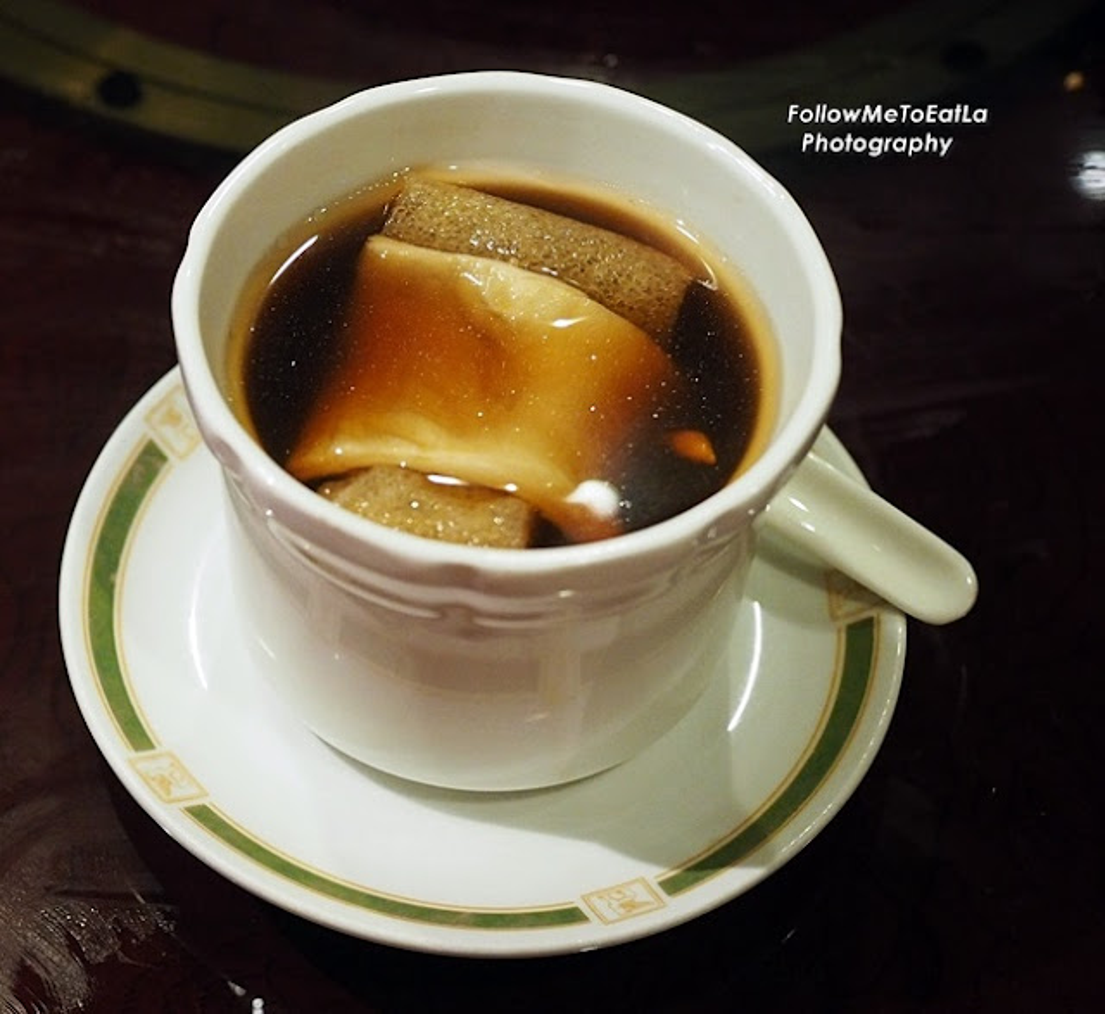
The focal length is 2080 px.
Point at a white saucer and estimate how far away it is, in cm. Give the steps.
Location: (434, 835)
Edges: (68, 662), (827, 814)
Apparent span = √((827 − 68)² + (814 − 662)²) = 774 px
Real span ≈ 12.3 cm
Distance = focal length × real span ÷ apparent span = 2080 × 12.3 ÷ 774 = 33.1 cm
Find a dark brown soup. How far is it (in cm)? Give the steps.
Location: (646, 467)
Edges: (242, 306), (770, 394)
Apparent span = √((770 − 242)² + (394 − 306)²) = 535 px
Real span ≈ 8.6 cm
Distance = focal length × real span ÷ apparent span = 2080 × 8.6 ÷ 535 = 33.4 cm
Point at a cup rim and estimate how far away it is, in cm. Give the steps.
Location: (498, 558)
Edges: (176, 346), (839, 367)
Apparent span = √((839 − 176)² + (367 − 346)²) = 663 px
Real span ≈ 9.2 cm
Distance = focal length × real span ÷ apparent span = 2080 × 9.2 ÷ 663 = 28.9 cm
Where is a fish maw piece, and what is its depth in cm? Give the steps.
Location: (484, 382)
Edges: (342, 354), (650, 417)
Apparent span = √((650 − 342)² + (417 − 354)²) = 314 px
Real span ≈ 4.9 cm
Distance = focal length × real span ÷ apparent span = 2080 × 4.9 ÷ 314 = 32.5 cm
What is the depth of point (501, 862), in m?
0.321
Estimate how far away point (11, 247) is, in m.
0.424
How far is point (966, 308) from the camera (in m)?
0.436
